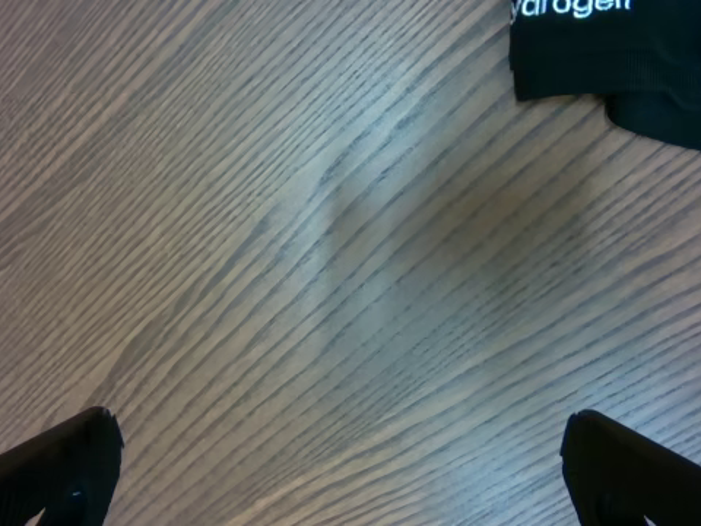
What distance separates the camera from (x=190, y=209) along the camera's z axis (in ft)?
0.798

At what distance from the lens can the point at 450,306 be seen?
0.760 ft

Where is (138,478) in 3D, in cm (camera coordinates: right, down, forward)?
(-13.3, 13.4, 29.1)

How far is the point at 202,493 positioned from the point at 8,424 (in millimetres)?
138

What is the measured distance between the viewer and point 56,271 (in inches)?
10.48

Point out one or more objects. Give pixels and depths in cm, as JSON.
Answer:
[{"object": "black T-shirt", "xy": [652, 59], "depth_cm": 18.0}]

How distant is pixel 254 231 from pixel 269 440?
0.393 feet

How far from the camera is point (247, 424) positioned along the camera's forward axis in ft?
0.878

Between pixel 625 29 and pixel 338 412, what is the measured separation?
21.5cm

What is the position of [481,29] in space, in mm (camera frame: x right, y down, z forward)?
(56, -99, 202)

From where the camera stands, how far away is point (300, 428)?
0.262m

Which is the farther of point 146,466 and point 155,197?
point 146,466

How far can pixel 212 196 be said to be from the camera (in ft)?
0.786

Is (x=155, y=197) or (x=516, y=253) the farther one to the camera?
(x=155, y=197)

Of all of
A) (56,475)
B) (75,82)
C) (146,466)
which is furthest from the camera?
(146,466)

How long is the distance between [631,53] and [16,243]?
318 mm

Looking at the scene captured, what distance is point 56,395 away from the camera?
0.287 metres

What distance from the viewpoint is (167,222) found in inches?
9.74
